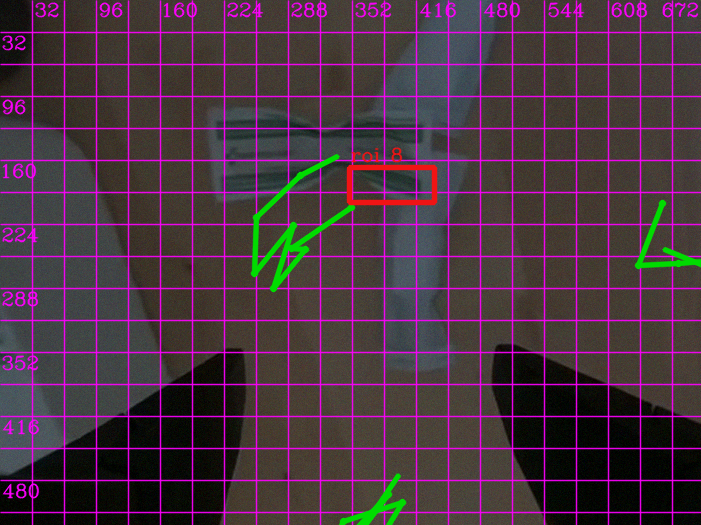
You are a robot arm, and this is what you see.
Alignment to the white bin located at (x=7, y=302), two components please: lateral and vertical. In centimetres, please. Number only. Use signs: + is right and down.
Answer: (-9.7, -0.1)
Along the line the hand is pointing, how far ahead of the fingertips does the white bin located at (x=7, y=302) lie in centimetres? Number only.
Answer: 3.1
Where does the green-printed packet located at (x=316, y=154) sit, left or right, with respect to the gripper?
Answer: left
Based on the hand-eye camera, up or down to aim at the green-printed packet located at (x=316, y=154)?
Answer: up
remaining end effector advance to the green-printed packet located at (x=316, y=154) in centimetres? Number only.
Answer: 9.7
